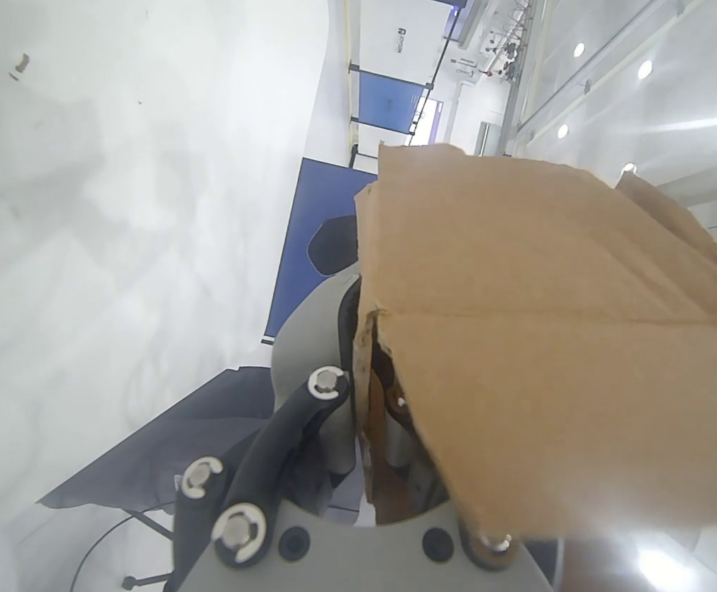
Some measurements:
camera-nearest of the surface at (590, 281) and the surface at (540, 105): the surface at (590, 281)
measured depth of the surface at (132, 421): 0.26 metres
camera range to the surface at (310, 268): 0.72 metres
